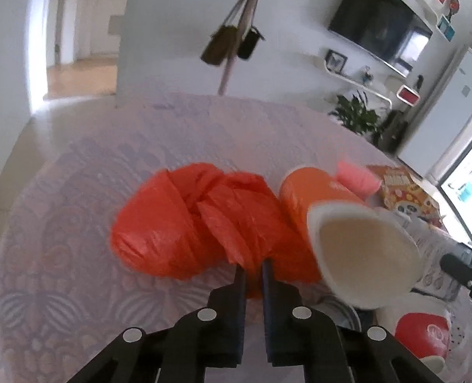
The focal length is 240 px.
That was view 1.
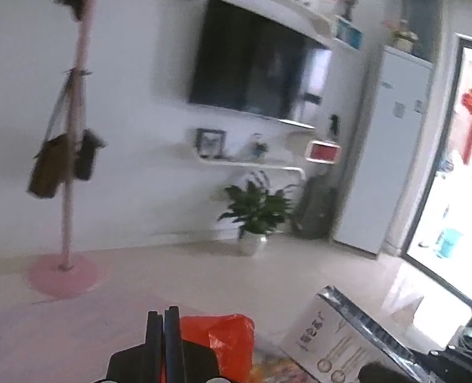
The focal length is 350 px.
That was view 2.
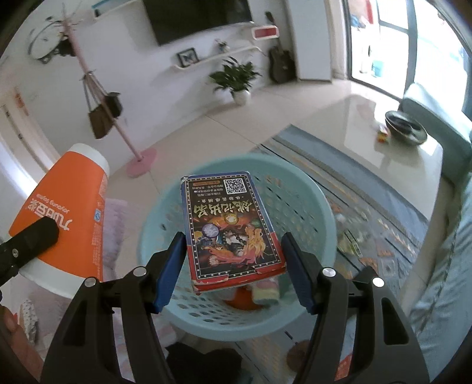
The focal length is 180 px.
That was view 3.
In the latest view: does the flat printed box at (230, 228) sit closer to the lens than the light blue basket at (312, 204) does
yes
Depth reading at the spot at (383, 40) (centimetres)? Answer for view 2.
The depth is 256.5cm.
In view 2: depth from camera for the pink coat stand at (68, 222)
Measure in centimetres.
The camera is 146.2cm from the pink coat stand at (68, 222).
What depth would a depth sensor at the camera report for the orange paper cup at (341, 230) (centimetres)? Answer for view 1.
Approximately 10.4cm.
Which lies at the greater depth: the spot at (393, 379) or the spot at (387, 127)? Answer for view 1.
The spot at (387, 127) is the farther one.
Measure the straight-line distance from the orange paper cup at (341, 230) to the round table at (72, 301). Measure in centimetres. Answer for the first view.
approx 16.5cm
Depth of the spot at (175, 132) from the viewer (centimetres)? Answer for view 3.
172.0cm from the camera.
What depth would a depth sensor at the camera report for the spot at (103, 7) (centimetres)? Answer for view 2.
Roughly 138.9cm from the viewpoint.
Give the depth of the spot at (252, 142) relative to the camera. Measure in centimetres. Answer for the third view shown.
That's 133.4cm.
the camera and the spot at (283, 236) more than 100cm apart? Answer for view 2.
yes
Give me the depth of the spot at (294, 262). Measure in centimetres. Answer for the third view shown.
Its depth is about 9.8cm.
